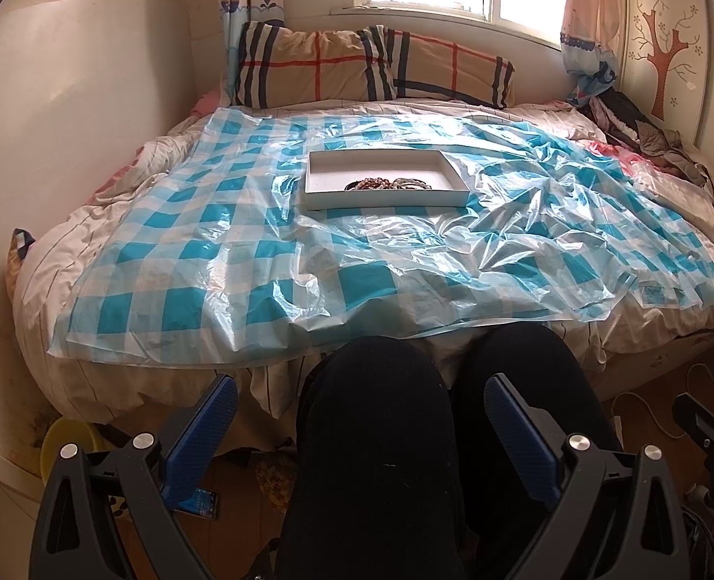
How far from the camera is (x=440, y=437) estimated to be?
20.4 centimetres

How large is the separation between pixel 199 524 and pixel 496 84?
1.834m

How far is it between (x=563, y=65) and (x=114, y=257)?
1.949 m

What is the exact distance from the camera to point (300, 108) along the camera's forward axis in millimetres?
1022

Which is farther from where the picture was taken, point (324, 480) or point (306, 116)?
point (306, 116)

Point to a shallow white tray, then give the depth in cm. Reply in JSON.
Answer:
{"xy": [386, 198], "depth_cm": 50.5}

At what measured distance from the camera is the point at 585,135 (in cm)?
90.1

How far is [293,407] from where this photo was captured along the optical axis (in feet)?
1.106

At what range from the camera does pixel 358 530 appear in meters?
0.150

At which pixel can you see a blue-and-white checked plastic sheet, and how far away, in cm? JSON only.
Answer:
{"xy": [270, 274], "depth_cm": 36.2}

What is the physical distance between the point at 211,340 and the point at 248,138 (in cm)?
72.3

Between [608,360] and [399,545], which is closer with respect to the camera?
[399,545]

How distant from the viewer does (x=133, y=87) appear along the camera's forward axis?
25.90 inches

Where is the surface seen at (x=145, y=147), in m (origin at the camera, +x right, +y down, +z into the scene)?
(-0.544, -0.366, 0.586)

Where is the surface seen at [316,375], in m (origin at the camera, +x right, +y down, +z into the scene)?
(-0.035, 0.075, 0.261)

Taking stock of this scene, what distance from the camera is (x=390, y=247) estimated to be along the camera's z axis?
41.8 centimetres

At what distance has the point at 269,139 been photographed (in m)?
0.791

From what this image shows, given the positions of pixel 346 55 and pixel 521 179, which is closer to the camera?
pixel 521 179

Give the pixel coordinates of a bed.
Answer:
[62, 274]

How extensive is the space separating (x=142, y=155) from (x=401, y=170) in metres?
0.635
